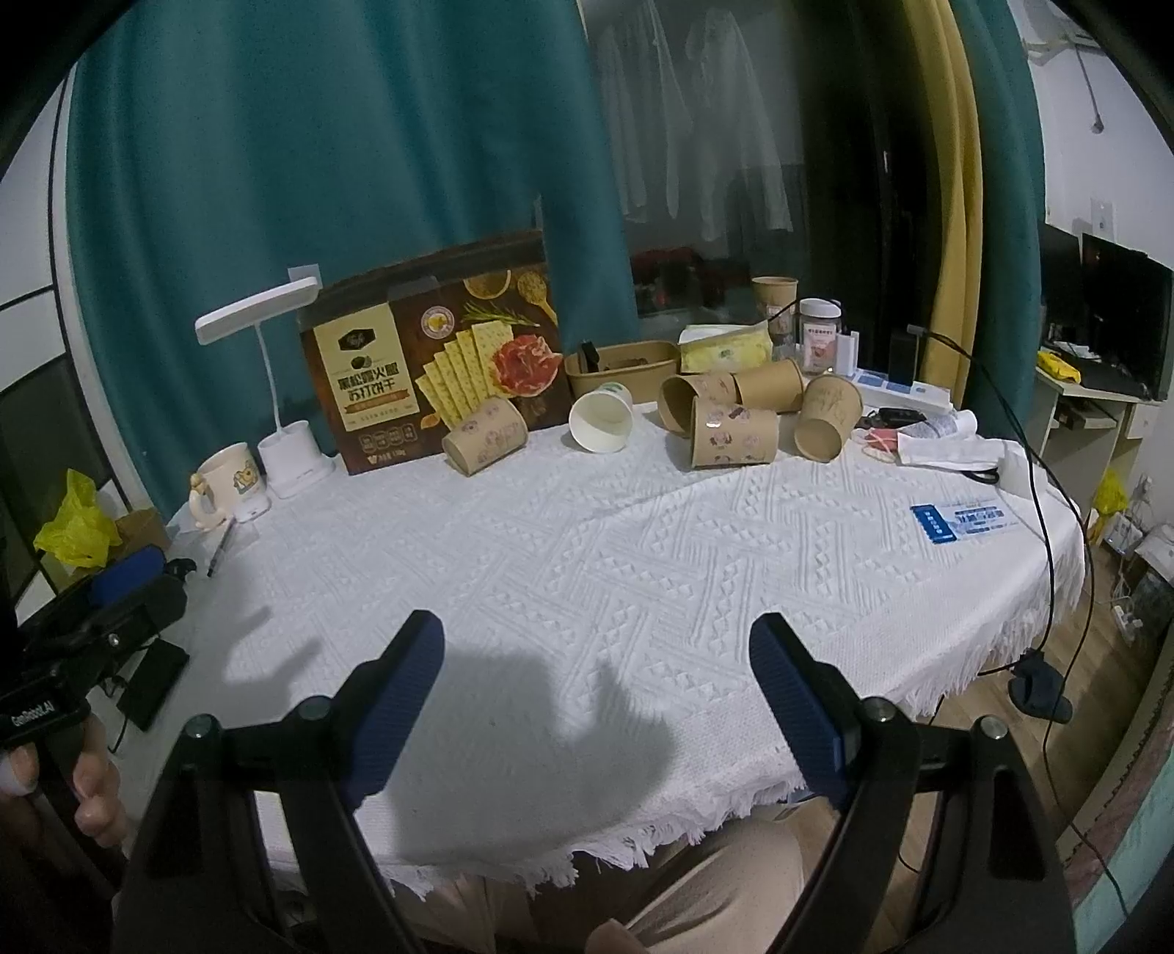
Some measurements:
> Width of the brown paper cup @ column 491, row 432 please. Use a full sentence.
The width across the brown paper cup @ column 491, row 432 works out to 6.2 cm.
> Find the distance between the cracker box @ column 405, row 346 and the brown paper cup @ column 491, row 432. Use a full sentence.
Taking depth into account, the cracker box @ column 405, row 346 and the brown paper cup @ column 491, row 432 are 16.4 cm apart.
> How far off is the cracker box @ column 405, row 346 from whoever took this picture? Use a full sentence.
The cracker box @ column 405, row 346 lies at roughly 51.1 cm from the camera.
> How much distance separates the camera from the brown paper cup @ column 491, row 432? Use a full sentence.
The brown paper cup @ column 491, row 432 has a depth from the camera of 51.4 cm.
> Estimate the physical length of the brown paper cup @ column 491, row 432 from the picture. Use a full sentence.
The longest visible dimension of the brown paper cup @ column 491, row 432 is 9.6 cm.
